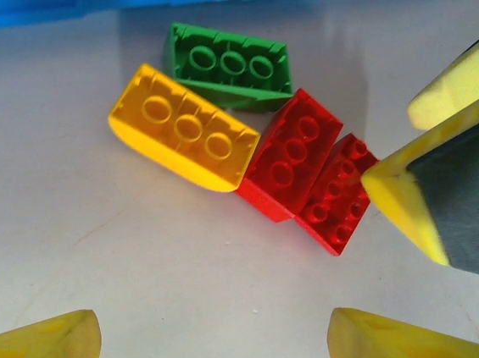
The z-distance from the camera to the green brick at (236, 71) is 16.9 centimetres.
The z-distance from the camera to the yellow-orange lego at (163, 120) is 14.7 centimetres.
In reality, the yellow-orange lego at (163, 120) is 3.6 centimetres wide.
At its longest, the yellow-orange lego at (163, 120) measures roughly 6.4 centimetres.
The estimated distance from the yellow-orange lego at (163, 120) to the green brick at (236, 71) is 5.2 centimetres.
